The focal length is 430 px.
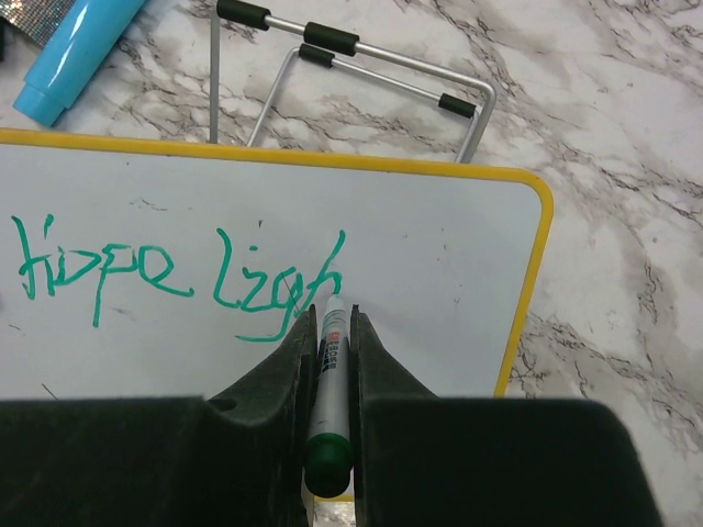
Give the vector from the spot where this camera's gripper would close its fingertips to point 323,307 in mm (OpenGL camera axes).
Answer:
(-9, -1, -63)

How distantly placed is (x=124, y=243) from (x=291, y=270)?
7.6 cm

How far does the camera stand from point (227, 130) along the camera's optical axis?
32.4 centimetres

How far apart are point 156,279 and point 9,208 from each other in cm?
6.7

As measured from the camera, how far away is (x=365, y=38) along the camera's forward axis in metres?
0.333

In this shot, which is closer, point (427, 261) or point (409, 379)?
point (409, 379)

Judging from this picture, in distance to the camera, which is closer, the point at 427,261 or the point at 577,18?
the point at 427,261

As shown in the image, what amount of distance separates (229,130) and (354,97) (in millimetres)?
98

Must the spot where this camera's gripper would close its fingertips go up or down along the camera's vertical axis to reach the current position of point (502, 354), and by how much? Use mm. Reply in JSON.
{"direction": "down", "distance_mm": 28}

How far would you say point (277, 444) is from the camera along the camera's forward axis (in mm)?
63

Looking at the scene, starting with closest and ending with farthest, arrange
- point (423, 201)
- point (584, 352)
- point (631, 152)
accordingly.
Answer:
point (423, 201) → point (584, 352) → point (631, 152)

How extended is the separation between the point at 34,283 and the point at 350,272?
147 mm

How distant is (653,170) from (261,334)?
29.9 cm

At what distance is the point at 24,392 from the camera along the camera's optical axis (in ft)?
0.709

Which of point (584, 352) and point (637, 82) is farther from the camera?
point (637, 82)

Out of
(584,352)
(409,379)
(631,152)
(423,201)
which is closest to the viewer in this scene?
(409,379)

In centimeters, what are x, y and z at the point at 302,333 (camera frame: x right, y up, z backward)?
(-1.5, -2.0, -12.9)

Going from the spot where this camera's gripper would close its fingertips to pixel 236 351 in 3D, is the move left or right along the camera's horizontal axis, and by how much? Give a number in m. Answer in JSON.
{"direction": "left", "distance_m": 0.054}

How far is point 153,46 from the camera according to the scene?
0.337 m

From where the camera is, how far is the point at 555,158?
1.030 ft

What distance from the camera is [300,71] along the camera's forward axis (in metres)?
0.329

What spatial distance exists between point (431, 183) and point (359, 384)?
12.4 centimetres

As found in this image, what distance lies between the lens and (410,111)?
322 mm

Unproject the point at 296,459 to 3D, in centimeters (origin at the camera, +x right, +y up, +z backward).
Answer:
(-1.1, -3.8, -8.3)

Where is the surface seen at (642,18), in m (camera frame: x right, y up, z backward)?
(0.224, 0.193, -0.331)

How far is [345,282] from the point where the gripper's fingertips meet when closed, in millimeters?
59

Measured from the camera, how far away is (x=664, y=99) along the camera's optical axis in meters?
0.320
